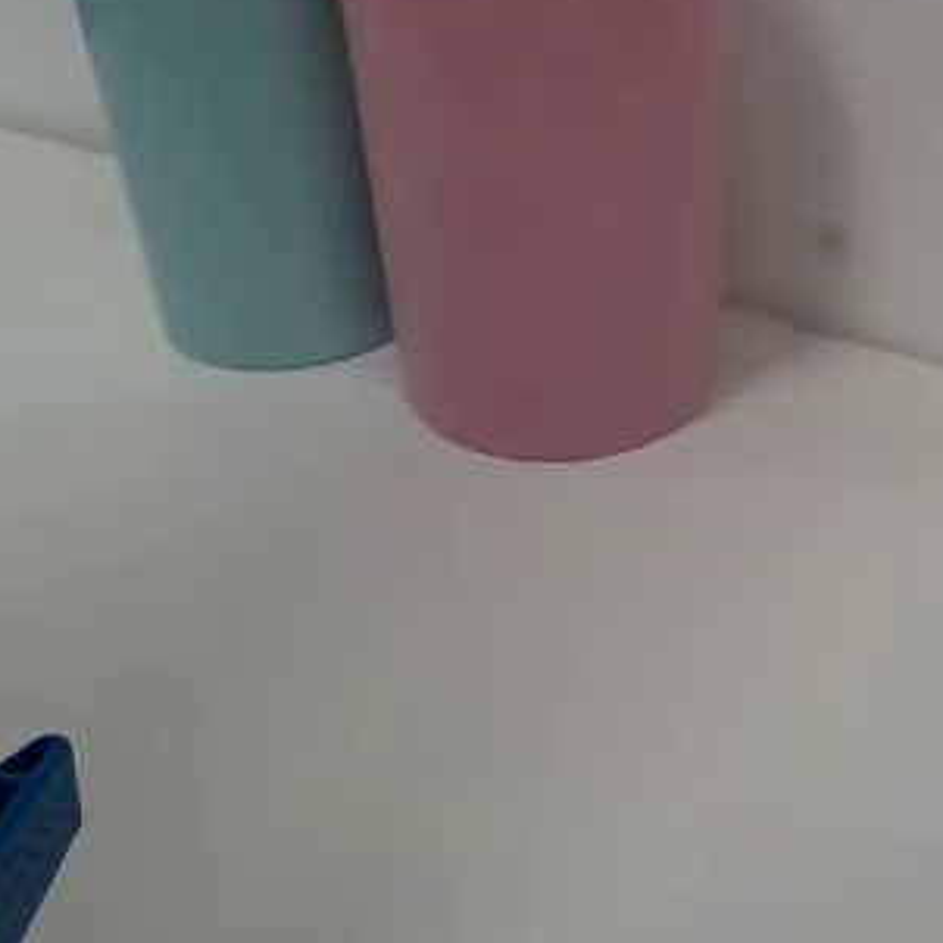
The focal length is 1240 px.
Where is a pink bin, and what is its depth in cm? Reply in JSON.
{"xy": [541, 101], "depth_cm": 45.2}
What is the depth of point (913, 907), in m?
0.344
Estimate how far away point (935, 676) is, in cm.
41.7
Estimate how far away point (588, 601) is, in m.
0.460
